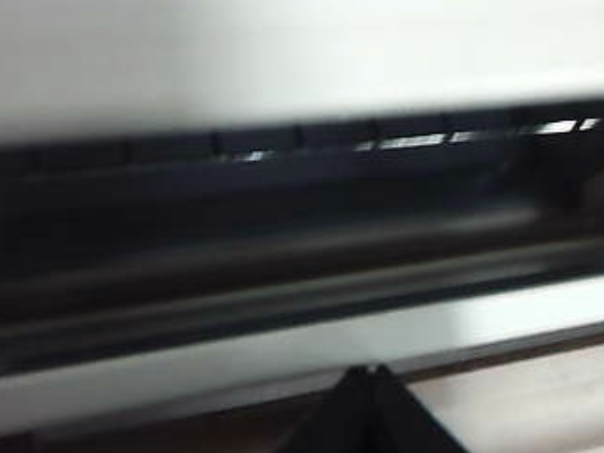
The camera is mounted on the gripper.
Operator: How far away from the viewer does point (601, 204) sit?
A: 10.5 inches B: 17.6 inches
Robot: A
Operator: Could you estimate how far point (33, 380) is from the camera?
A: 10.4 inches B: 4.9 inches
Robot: B
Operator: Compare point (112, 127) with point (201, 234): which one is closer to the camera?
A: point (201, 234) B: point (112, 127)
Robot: B
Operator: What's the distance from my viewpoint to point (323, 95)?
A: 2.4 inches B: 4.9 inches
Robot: B
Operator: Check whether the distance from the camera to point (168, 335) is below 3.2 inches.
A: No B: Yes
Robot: A
